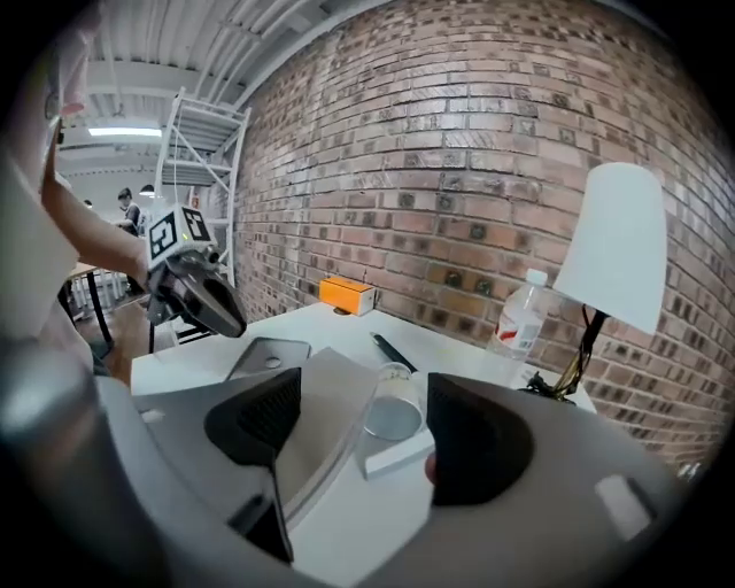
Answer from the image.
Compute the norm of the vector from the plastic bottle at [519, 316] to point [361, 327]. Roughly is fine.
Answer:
Straight line: 34 centimetres.
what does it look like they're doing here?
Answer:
it looks like someone is using hand-held grippers to handle things on a table.
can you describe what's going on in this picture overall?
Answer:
it's a wide fisheye view of a white table pushed up against a brick wall, with dark gripper fingers in the foreground. on the table there's a lamp with a white shade, a clear bottle, a pen, a clear cup and an orange and white box. on the left someone's arm reaches in with another gripper that has a marker cube on it, and there's a tall metal rack behind.
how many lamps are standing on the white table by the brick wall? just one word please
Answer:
one
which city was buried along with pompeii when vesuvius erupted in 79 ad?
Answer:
herculaneum was also buried by that eruption.
